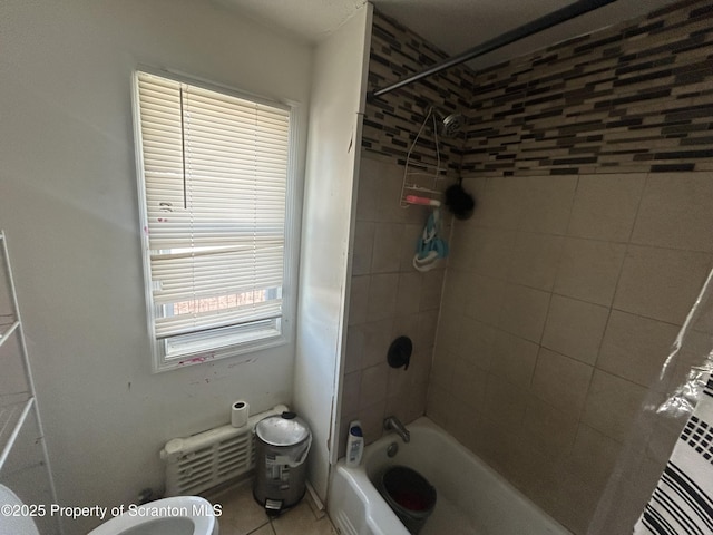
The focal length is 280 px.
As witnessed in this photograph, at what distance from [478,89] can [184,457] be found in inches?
88.1

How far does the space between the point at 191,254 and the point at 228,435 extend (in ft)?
2.94

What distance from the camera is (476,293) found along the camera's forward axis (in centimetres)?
143

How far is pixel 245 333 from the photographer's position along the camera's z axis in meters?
1.42

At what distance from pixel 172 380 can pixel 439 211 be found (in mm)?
1471

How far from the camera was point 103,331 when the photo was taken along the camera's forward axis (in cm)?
105

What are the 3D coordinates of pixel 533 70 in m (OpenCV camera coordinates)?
(0.76, -0.85, 1.19)

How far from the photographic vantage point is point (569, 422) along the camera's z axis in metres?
1.13

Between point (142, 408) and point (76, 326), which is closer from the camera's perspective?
point (76, 326)

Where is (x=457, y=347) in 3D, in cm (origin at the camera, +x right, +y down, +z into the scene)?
(55, 44, 152)

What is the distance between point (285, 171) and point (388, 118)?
21.0 inches

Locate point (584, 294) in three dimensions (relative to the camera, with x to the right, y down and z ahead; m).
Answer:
(0.89, 0.11, 1.08)

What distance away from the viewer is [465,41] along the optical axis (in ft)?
3.98

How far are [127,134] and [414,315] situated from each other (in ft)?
4.69

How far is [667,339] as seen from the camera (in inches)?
35.8

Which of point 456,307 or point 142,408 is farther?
point 456,307

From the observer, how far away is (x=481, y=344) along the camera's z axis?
4.62 ft

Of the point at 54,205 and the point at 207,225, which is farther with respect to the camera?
the point at 207,225

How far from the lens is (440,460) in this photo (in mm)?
1563

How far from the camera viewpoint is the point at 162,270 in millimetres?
1129

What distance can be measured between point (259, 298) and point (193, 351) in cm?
37
